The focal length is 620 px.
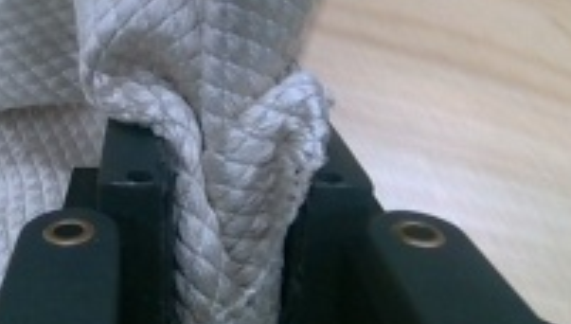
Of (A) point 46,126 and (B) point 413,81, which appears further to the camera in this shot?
(B) point 413,81

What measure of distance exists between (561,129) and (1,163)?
12.4 centimetres

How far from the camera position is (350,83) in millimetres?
147

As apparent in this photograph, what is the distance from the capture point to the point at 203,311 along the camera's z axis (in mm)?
83

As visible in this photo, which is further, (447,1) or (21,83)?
(447,1)

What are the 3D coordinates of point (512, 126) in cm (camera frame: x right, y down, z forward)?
(5.0, -0.9, 15.4)

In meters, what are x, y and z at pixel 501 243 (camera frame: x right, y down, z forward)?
(0.044, 0.017, 0.143)

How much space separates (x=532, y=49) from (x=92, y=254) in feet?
0.434

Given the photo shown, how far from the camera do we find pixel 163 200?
76 millimetres

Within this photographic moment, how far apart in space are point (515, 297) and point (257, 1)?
0.148 feet

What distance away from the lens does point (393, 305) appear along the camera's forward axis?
0.225ft

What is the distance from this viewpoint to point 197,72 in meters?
0.085

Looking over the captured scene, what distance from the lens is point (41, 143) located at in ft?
0.347

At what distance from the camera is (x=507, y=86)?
0.517 feet

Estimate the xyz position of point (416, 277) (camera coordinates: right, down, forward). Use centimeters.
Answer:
(1.3, 1.2, 7.0)

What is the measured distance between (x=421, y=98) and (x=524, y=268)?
4.1cm

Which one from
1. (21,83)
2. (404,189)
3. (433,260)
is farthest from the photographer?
(404,189)

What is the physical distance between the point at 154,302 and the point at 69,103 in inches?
1.86

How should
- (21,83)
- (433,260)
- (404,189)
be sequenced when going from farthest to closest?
(404,189), (21,83), (433,260)

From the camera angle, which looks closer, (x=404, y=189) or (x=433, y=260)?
(x=433, y=260)

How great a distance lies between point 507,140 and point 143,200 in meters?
0.102

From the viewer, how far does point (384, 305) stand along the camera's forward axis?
7.0 centimetres

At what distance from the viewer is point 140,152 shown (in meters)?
0.081
